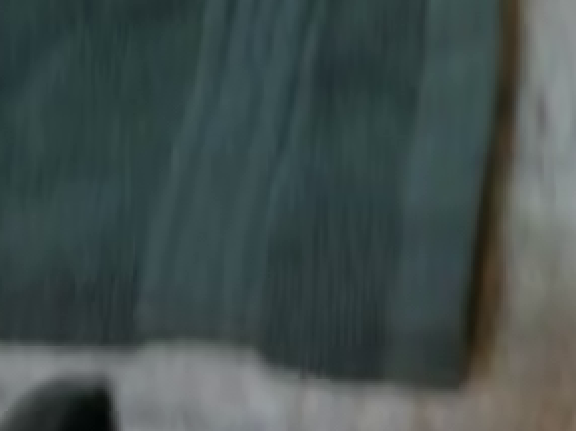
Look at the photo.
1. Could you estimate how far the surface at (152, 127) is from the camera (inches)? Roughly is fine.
11
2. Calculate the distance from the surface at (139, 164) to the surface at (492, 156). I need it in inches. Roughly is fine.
3
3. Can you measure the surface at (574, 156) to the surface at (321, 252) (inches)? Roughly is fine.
2
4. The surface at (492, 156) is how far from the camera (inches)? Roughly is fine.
10
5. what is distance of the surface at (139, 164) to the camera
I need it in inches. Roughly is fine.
11
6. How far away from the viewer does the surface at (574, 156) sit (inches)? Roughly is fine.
10
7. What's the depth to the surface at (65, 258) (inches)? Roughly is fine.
11
